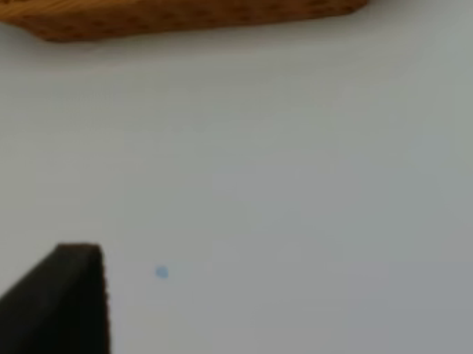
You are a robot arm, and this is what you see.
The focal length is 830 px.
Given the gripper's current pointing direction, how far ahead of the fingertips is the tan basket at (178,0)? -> 38.9 cm.
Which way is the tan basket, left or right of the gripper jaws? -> Left.
